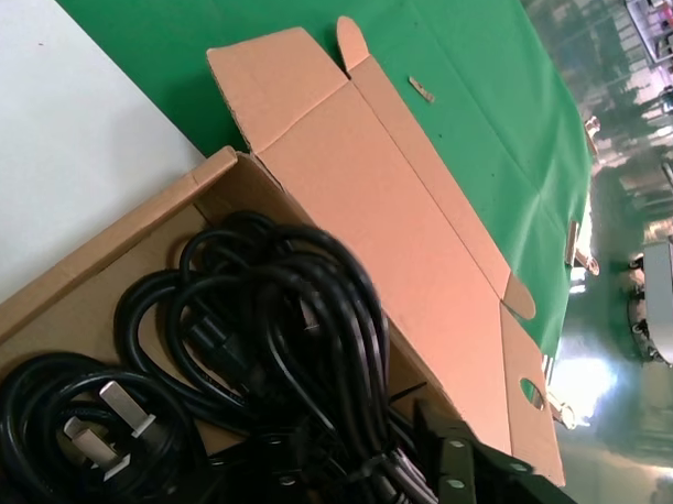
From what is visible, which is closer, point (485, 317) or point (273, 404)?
point (273, 404)

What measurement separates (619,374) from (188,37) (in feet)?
11.407

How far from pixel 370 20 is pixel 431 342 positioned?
0.273m

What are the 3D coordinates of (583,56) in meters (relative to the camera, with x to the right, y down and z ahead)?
(2.111, -1.674, 3.631)

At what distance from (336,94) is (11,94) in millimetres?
176

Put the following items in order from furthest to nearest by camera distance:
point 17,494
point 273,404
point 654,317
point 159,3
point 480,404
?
1. point 654,317
2. point 480,404
3. point 159,3
4. point 273,404
5. point 17,494

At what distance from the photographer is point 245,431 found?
204 millimetres

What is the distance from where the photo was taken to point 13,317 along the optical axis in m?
0.124

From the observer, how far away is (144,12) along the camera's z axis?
22.5cm

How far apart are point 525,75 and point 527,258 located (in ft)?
0.847

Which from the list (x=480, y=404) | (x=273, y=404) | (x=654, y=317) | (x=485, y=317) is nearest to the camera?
(x=273, y=404)

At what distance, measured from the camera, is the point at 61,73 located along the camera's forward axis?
0.189m

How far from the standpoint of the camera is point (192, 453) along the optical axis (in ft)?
0.586

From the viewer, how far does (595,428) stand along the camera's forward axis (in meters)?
2.472

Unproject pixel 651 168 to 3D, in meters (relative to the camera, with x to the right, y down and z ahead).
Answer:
(3.240, -0.856, 4.362)

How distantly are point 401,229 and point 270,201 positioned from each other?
0.118 metres

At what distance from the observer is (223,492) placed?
0.352 ft

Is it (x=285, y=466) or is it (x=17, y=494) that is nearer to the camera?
(x=285, y=466)

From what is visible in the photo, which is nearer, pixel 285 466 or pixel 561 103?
pixel 285 466

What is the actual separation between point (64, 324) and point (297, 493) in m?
0.123

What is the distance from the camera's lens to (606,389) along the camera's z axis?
271.2 cm

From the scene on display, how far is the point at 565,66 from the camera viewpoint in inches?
130.43

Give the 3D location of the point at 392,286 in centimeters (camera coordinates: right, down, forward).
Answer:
(3.3, 2.0, 25.4)
